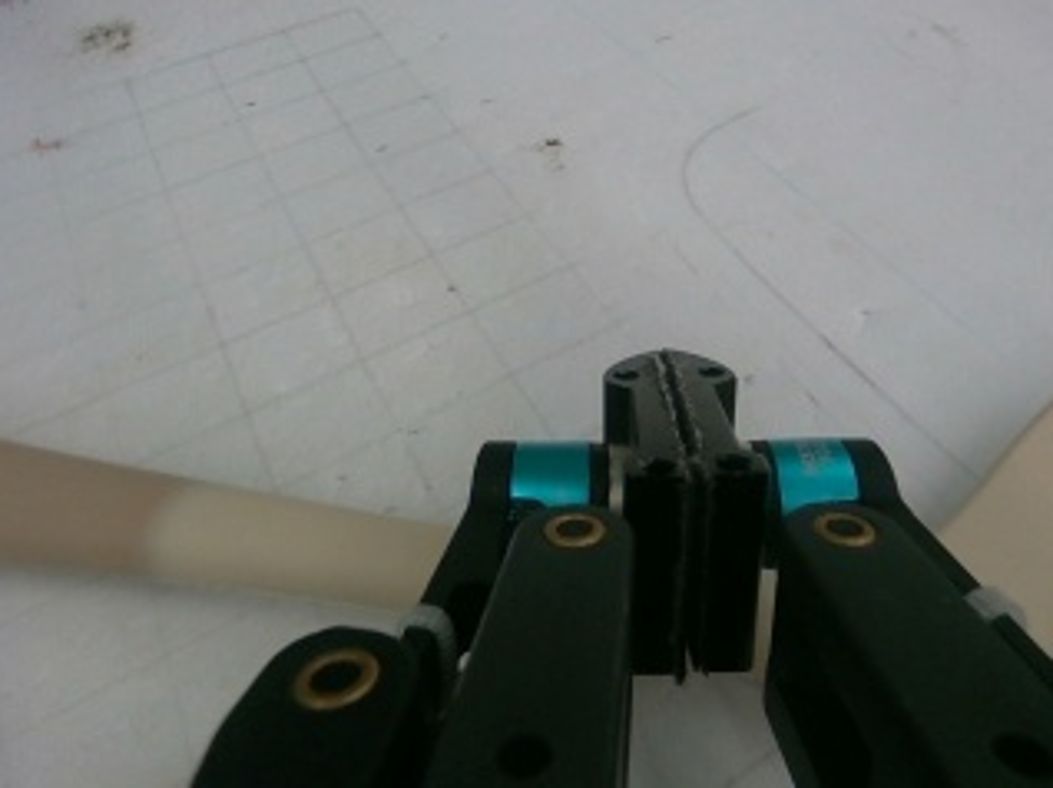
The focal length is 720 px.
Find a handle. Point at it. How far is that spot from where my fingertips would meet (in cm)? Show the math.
Where the fingertips would meet: at (646, 431), depth ≈ 11.2 cm
Handle: at (87, 518), depth ≈ 11.5 cm
Forward = object depth − fingertip depth = 11.5 − 11.2 = 0.3 cm
Right of the fingertips ≈ -9.0 cm
Down from the fingertips ≈ 1.4 cm
Straight-line distance = √(forward² + right² + down²) = √(0.3² + (-9.0)² + 1.4²) = 9.1 cm
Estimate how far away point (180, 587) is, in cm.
11.8
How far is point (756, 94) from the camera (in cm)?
19.0
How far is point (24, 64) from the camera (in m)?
0.218
